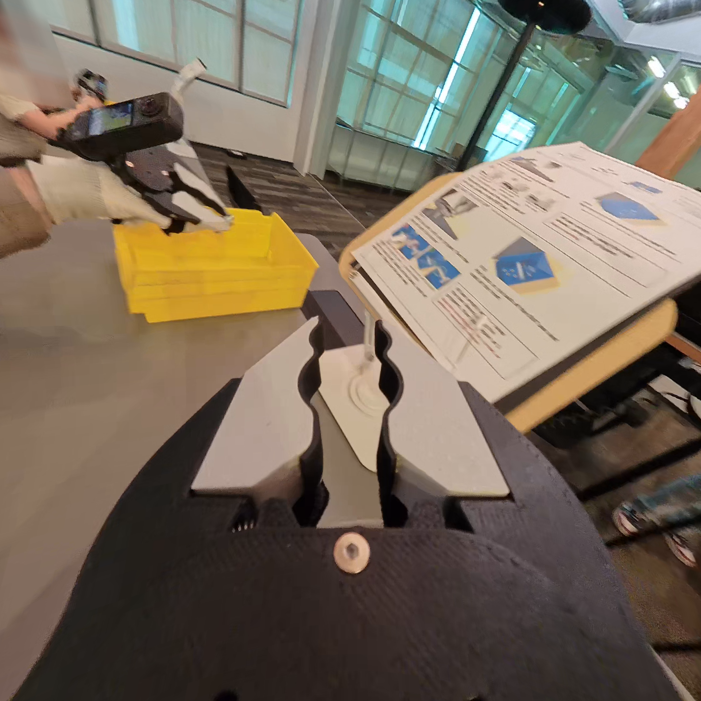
Prompt: How far does the camera sit from the instruction sheet at pixel (x=531, y=246)?
(A) 17.4 centimetres (B) 132.0 centimetres (C) 67.2 centimetres (D) 34.2 centimetres
Response: (D)

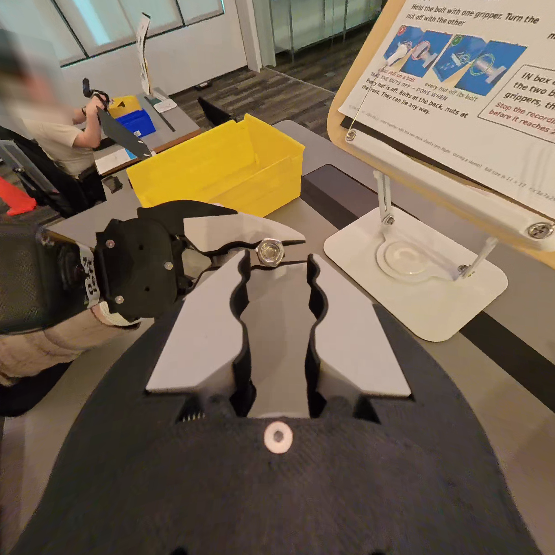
Prompt: How far does the camera sit from the grey table at pixel (x=495, y=390)?
(A) 11.7 centimetres (B) 25.8 centimetres
Response: (B)

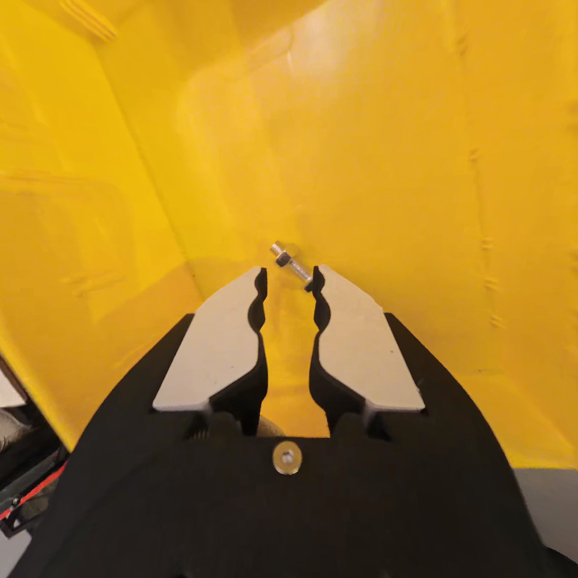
Prompt: How far does the camera sit from the yellow bin at pixel (x=406, y=156)?
(A) 12.7 centimetres (B) 8.0 centimetres
Response: (A)

